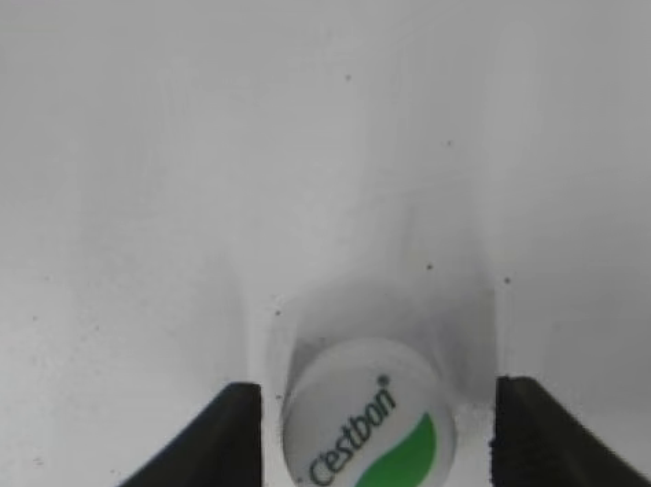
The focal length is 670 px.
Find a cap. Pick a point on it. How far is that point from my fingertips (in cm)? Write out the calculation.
Where the fingertips would meet: pixel (381, 431), depth ~ 12.1 cm
Cap: pixel (368, 443), depth ~ 11.0 cm
Ahead = object depth - fingertip depth = 11.0 - 12.1 = -1.1 cm
Right of the fingertips ~ -0.2 cm
Down from the fingertips ~ 0.0 cm
Straight-line distance = sqrt(ahead**2 + right**2 + down**2) = sqrt((-1.1)**2 + (-0.2)**2 + 0.0**2) = 1.1 cm
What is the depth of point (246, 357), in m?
0.121
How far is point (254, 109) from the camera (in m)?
0.112
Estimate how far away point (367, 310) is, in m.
0.119
